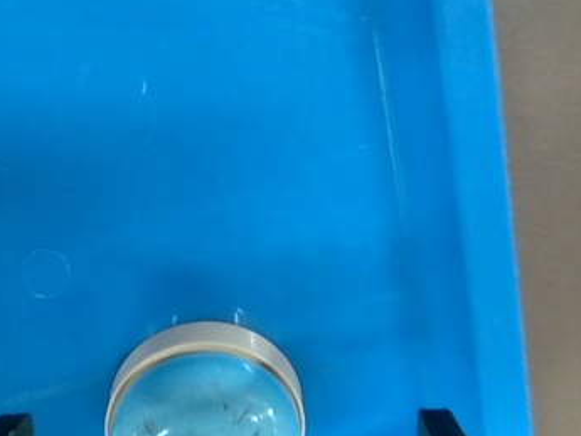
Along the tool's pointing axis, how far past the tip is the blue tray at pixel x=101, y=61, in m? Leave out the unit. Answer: 0.036
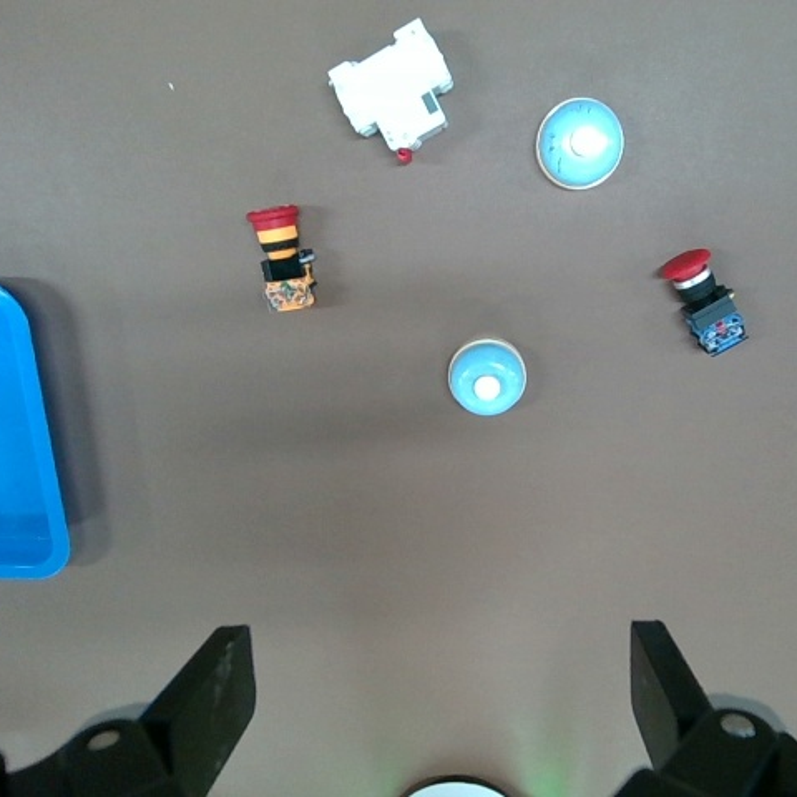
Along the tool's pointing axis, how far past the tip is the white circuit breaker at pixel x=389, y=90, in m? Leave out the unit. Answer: 0.310
